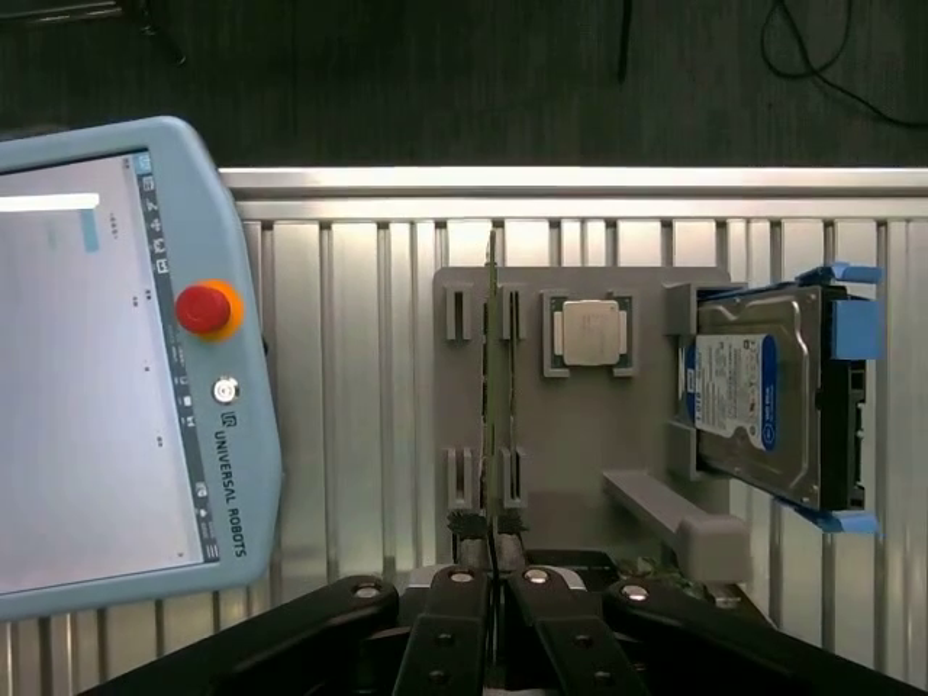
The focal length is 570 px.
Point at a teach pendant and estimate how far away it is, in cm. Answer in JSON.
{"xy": [116, 361], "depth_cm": 35.5}
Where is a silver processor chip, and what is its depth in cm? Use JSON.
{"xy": [590, 331], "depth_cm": 38.1}
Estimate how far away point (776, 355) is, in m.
0.28
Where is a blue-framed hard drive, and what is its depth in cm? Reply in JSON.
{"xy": [761, 399], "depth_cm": 29.1}
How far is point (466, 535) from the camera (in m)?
0.14
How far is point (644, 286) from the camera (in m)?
0.40
